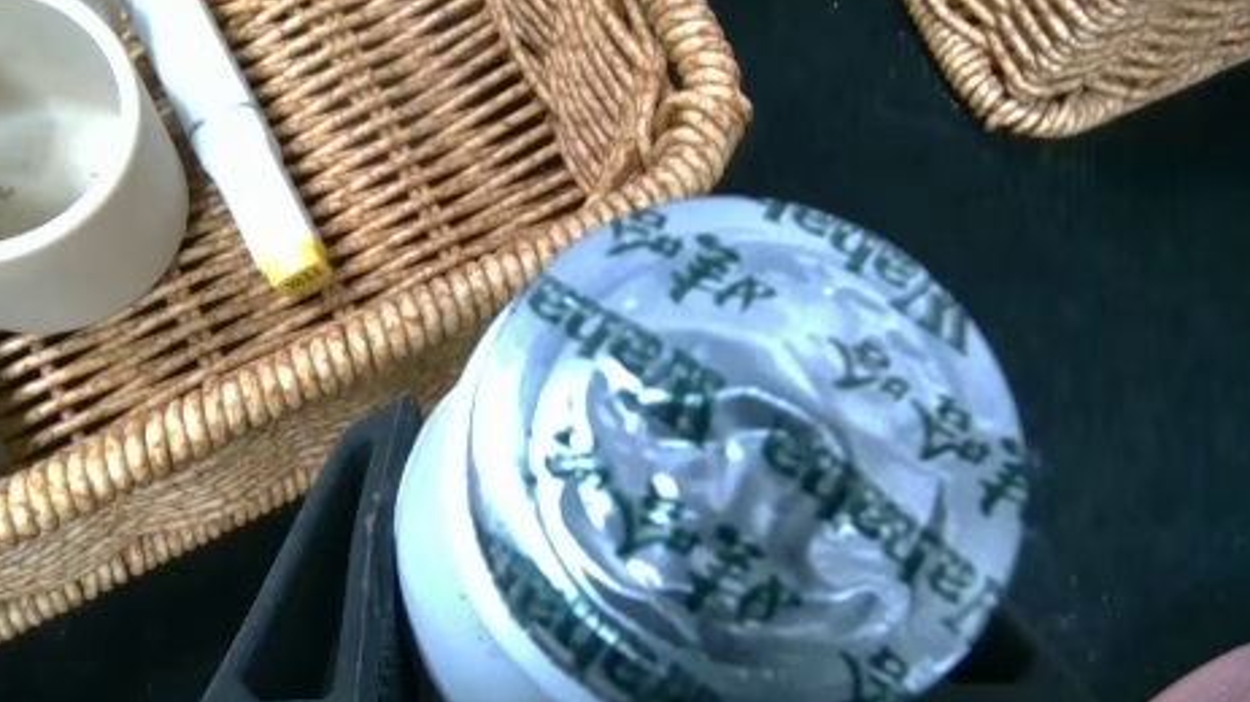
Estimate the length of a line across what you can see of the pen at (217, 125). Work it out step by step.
Physical size ≈ 1.6 cm
Endpoints: (189, 140), (257, 106)
Size in the image = √((257 - 189)² + (140 - 106)²) = 76 px
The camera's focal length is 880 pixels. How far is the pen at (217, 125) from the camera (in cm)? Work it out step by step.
Depth = focal length × physical size / size in the image = 880 × 1.6 / 76 = 18.5 cm
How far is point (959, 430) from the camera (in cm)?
6.9
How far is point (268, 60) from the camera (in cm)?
19.7
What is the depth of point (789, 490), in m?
0.064
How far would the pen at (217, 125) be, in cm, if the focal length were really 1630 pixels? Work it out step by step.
Depth = focal length × physical size / size in the image = 1630 × 1.6 / 76 = 34.3 cm
